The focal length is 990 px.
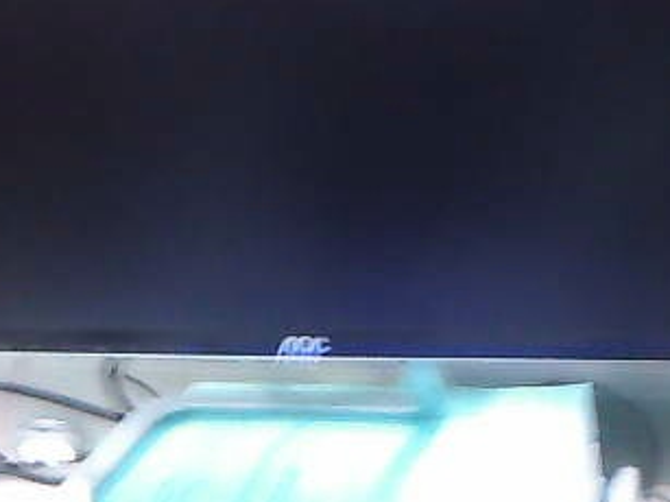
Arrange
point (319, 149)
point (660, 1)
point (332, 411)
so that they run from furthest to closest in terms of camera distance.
point (332, 411) > point (319, 149) > point (660, 1)

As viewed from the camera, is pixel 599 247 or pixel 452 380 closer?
pixel 599 247

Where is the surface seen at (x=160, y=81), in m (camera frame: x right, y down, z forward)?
(-0.077, -0.076, 0.456)

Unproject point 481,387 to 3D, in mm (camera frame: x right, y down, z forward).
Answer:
(92, 86, 618)

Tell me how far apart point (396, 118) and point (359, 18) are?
0.04 m

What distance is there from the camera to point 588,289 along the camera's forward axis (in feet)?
1.42

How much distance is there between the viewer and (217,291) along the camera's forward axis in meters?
0.49

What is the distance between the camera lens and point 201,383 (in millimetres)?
681

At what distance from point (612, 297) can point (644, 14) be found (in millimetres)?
123

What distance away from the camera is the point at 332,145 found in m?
0.44

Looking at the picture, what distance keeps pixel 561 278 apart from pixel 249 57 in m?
0.17

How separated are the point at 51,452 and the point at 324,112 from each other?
0.46 meters

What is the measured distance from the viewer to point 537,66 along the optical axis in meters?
0.40

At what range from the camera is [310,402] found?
62.6cm

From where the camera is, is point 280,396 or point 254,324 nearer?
point 254,324

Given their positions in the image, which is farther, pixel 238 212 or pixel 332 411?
pixel 332 411

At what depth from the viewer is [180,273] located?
0.49 m

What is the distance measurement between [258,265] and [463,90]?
0.428 feet

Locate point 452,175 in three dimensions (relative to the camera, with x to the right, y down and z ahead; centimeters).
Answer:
(5.1, -3.3, 43.1)

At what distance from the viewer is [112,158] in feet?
1.57

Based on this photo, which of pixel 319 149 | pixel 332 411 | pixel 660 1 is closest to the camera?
pixel 660 1

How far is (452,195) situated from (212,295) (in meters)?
0.13

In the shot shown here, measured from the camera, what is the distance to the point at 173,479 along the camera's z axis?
0.56 metres
